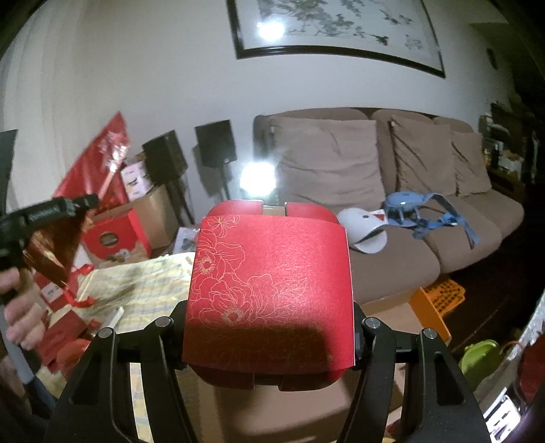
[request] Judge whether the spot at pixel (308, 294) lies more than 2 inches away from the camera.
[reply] yes
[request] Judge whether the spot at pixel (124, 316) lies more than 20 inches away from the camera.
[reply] no
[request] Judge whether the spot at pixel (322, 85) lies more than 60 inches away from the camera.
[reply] no
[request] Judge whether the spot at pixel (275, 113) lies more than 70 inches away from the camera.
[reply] no
